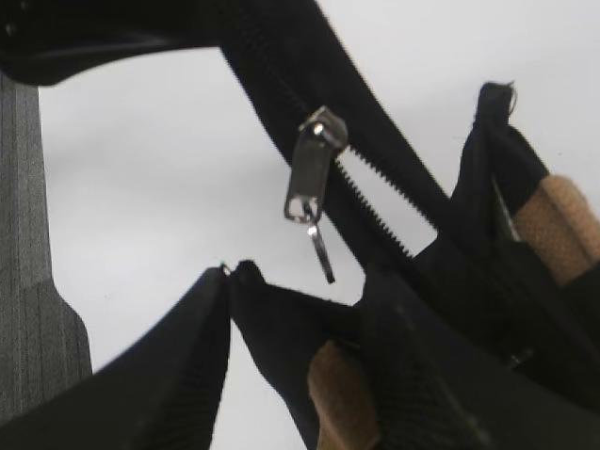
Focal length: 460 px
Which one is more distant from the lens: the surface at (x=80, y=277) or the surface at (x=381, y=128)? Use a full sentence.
Of the surface at (x=80, y=277) and the surface at (x=381, y=128), the more distant from the viewpoint is the surface at (x=80, y=277).
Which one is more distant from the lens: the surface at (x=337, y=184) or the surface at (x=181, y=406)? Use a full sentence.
Of the surface at (x=337, y=184) and the surface at (x=181, y=406), the more distant from the viewpoint is the surface at (x=337, y=184).
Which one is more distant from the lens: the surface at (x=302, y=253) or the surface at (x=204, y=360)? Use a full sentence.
Of the surface at (x=302, y=253) and the surface at (x=204, y=360), the more distant from the viewpoint is the surface at (x=302, y=253).
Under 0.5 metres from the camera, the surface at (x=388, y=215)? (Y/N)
Y
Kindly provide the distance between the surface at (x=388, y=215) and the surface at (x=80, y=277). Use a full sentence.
The real-world distance between the surface at (x=388, y=215) and the surface at (x=80, y=277) is approximately 0.260 metres.
